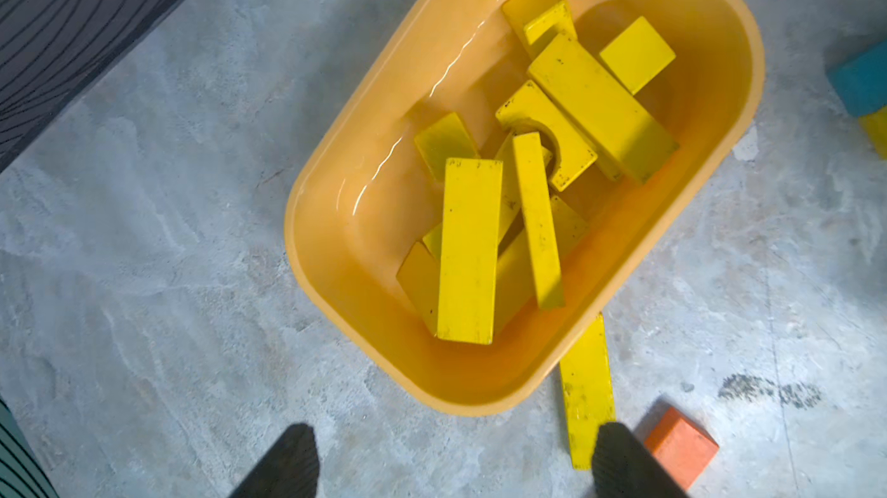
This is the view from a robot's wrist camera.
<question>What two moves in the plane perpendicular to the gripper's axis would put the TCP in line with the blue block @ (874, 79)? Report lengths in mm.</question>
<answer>234 right, 34 up</answer>
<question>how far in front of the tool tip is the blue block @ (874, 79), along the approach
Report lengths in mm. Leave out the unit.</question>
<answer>176</answer>
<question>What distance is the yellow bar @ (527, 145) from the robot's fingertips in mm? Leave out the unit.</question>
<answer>161</answer>
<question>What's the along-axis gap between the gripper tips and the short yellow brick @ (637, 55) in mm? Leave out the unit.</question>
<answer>184</answer>
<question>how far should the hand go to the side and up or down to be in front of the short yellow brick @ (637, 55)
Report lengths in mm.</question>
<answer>102 right, 45 up</answer>
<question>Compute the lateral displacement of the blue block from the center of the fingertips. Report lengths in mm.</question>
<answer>234 right</answer>
